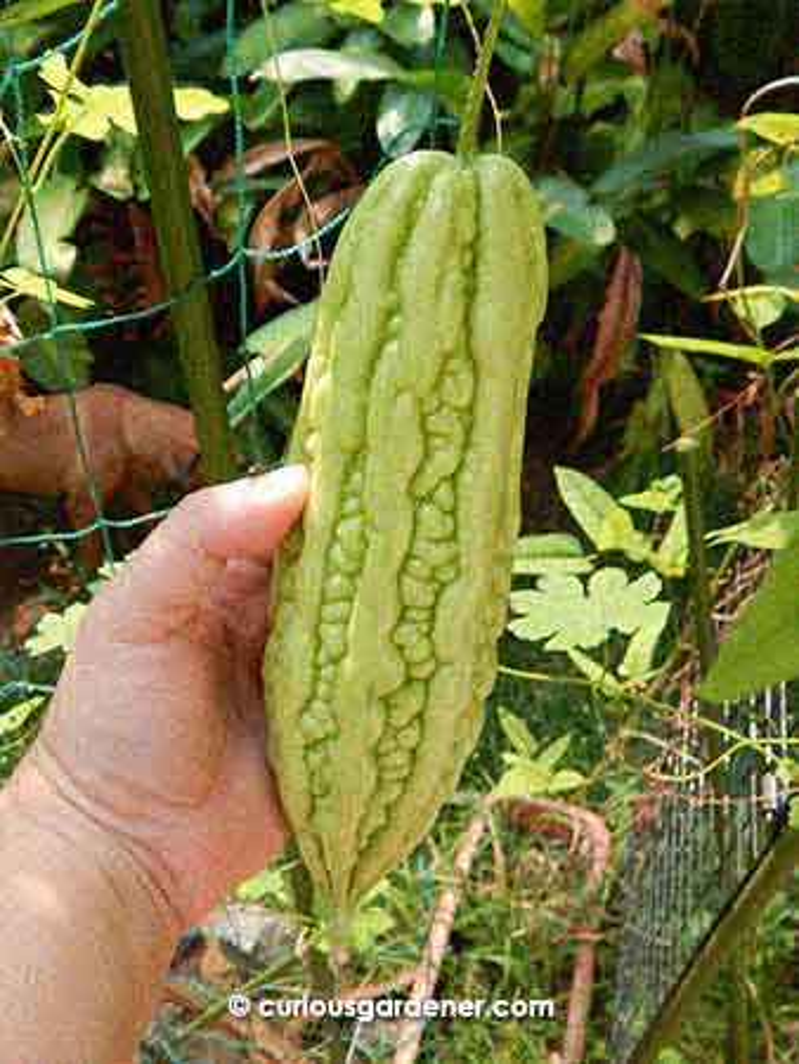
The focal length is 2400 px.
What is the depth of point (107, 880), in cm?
69.7
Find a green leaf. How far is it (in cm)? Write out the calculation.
Location: (112, 102)
Edge pixels: (50, 95), (225, 112)
Span in pixels = √((225 - 50)² + (112 - 95)²) = 176 px
True span ≈ 5.8 cm
Depth = focal length × true span / span in pixels = 2400 × 5.8 / 176 = 79.1 cm
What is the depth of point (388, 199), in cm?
60.3
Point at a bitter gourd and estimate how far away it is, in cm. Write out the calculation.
Location: (400, 507)
Edge pixels: (343, 911), (457, 159)
Span in pixels = √((457 - 343)² + (911 - 159)²) = 761 px
True span ≈ 19.5 cm
Depth = focal length × true span / span in pixels = 2400 × 19.5 / 761 = 61.5 cm
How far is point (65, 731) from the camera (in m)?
0.709
